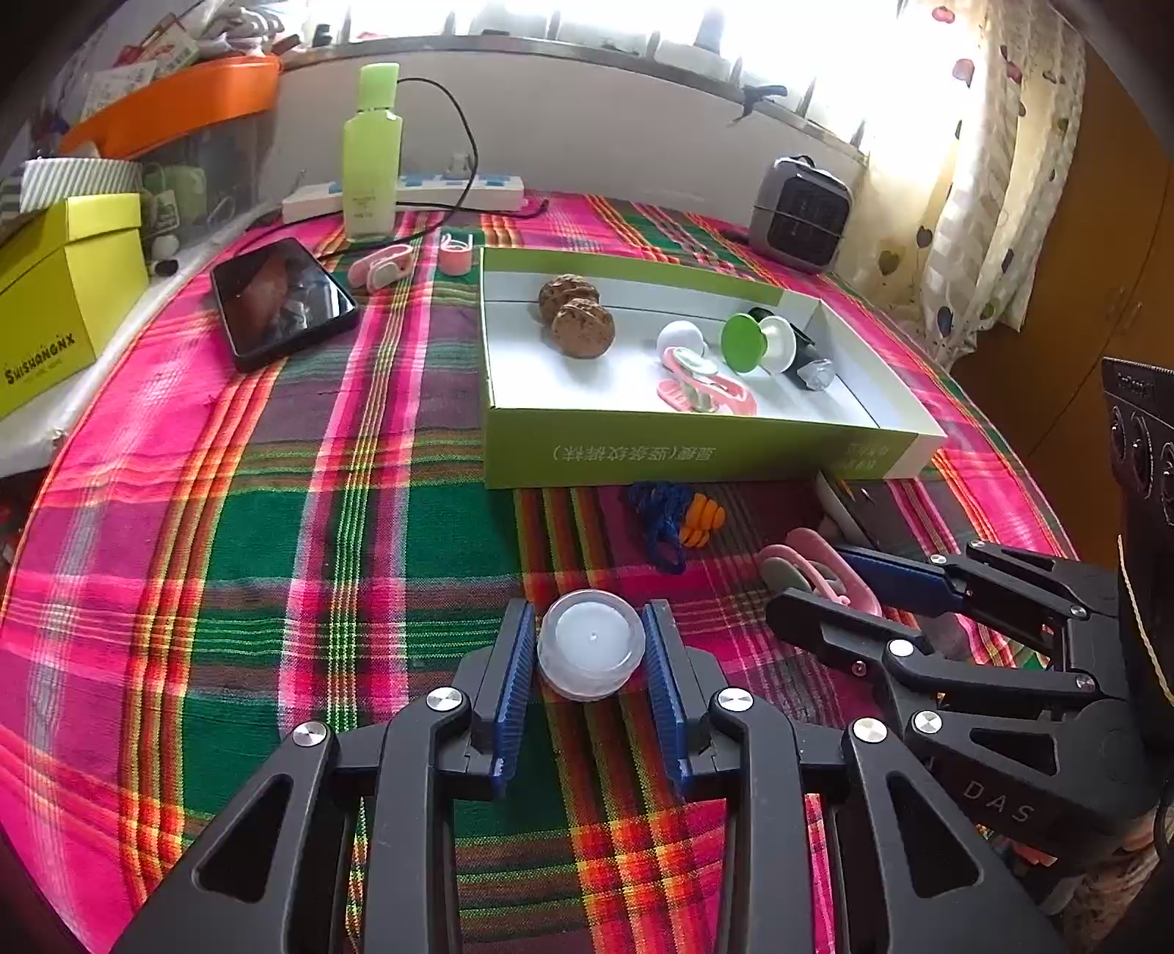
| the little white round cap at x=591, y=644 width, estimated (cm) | 2.7 |
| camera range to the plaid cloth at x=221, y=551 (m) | 0.118 |
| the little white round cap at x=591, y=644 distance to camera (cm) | 11.0 |
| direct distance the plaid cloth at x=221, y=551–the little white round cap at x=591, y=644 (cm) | 12.9 |
